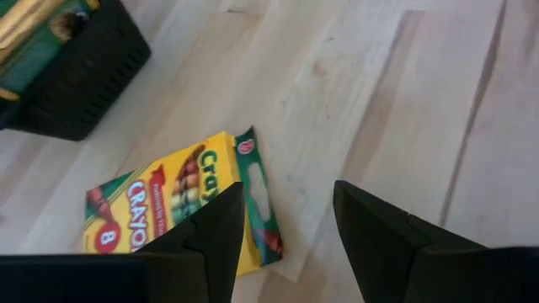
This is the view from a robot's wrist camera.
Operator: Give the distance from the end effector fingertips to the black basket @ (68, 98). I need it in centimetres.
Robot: 16
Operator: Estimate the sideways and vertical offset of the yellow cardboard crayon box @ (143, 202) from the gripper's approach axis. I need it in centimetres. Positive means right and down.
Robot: -8, 2
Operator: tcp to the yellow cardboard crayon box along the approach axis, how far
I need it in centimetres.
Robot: 3
